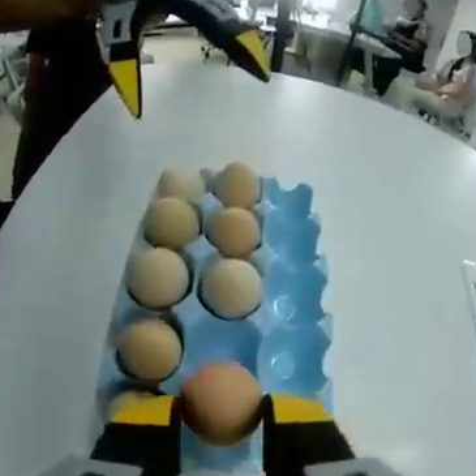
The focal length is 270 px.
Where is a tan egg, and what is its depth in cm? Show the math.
Position in the image: (232, 227)
Opposite edges: (206, 232), (260, 232)
Size in the image = 260 − 206 = 54 px
Actual size ≈ 3.8 cm
Depth = focal length × actual size ÷ size in the image = 270 × 3.8 ÷ 54 = 19.0 cm
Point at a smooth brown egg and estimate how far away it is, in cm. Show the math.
Position in the image: (171, 219)
Opposite edges: (144, 223), (198, 223)
Size in the image = 198 − 144 = 54 px
Actual size ≈ 4.0 cm
Depth = focal length × actual size ÷ size in the image = 270 × 4.0 ÷ 54 = 20.0 cm
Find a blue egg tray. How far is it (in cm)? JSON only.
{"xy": [281, 343], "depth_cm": 17.6}
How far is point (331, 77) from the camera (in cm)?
155.8
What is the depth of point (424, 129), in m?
0.455
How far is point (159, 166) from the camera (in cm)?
29.3
